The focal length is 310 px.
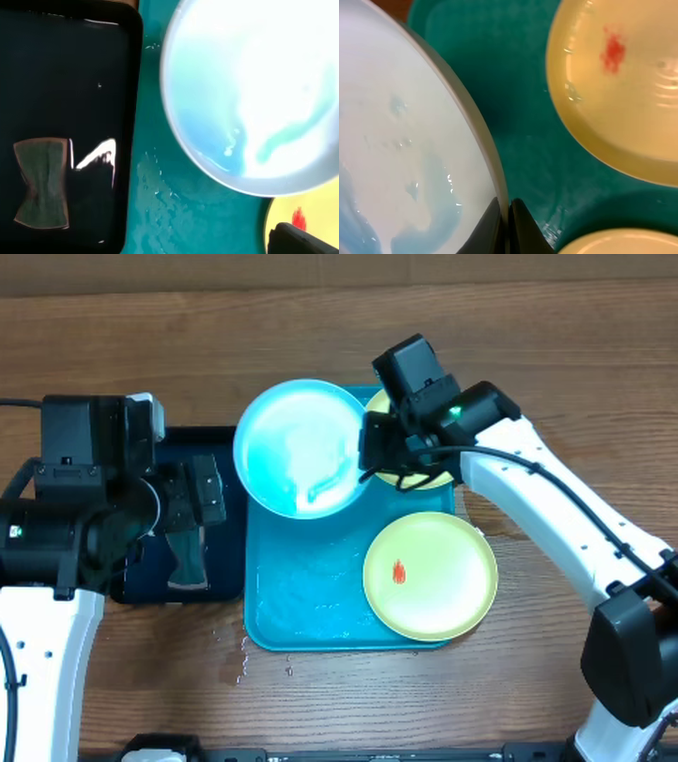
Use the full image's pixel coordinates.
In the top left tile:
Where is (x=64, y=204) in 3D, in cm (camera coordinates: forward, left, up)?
(30.1, 10.8, -8.0)

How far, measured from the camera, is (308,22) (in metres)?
0.25

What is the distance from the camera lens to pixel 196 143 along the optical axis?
0.22 metres

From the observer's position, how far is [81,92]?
33.3 centimetres

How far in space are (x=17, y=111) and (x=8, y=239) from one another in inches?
5.40

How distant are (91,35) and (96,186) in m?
0.17

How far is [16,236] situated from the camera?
0.30 metres

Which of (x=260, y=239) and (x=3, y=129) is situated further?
(x=260, y=239)

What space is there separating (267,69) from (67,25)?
0.22m

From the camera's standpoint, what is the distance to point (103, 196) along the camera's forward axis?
0.33 m

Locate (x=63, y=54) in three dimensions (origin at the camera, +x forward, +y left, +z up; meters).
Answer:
(0.330, 0.119, 0.082)

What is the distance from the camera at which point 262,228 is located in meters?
0.39

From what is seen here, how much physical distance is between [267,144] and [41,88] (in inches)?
9.17

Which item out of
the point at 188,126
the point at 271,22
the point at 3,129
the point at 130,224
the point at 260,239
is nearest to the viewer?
the point at 188,126

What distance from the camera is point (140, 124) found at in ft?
1.15

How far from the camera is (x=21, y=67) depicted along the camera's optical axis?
0.32 m

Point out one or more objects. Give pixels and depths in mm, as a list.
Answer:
- black tray (46,82): 322 mm

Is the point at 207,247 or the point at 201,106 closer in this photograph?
the point at 201,106
